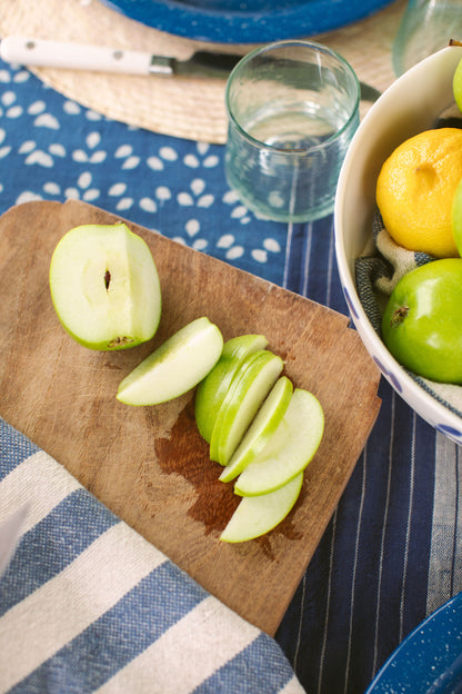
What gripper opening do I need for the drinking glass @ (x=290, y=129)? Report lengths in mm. 77
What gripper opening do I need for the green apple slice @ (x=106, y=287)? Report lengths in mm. 69
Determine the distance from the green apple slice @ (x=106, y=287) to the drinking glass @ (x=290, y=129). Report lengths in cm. 18.4
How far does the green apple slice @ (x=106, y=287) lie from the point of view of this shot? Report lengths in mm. 487
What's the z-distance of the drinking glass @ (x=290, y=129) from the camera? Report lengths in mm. 591
